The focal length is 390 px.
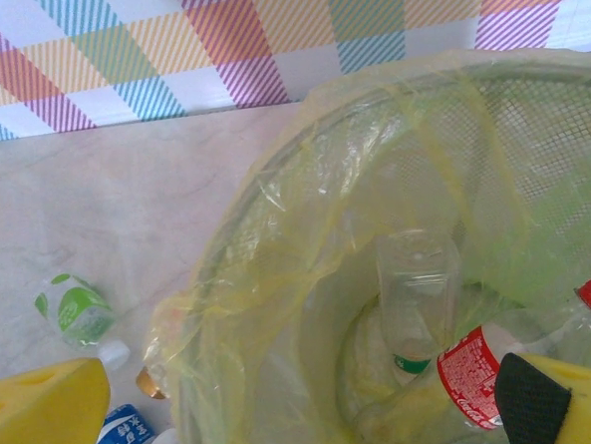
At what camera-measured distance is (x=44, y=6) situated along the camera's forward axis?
488 millimetres

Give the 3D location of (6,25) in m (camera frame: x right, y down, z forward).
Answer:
(-0.381, -0.259, 0.517)

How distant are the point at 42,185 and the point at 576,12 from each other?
808mm

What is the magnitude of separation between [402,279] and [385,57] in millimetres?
356

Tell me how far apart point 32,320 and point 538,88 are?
2.089 ft

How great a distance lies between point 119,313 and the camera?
512 mm

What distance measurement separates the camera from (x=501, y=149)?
0.745 ft

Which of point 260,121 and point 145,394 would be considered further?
point 260,121

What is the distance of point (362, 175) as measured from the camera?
0.761 ft

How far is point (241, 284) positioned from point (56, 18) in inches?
20.01

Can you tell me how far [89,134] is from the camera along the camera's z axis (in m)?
0.687

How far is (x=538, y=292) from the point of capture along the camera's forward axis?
0.316 metres

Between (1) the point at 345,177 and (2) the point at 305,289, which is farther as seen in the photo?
(2) the point at 305,289

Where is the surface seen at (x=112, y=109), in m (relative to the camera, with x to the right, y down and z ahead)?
(-0.304, -0.187, 0.650)

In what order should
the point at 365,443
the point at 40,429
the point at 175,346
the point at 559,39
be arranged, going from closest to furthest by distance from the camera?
the point at 40,429
the point at 175,346
the point at 365,443
the point at 559,39

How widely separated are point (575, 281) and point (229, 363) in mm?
250

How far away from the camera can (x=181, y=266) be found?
51.9cm

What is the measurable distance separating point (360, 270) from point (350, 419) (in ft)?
0.514

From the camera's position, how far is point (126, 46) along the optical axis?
1.761ft

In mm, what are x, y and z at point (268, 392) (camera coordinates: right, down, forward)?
(-15, 96, 219)

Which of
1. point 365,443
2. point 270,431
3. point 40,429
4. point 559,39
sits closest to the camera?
point 40,429

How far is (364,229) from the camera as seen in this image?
0.279 m

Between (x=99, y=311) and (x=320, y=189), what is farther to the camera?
(x=99, y=311)
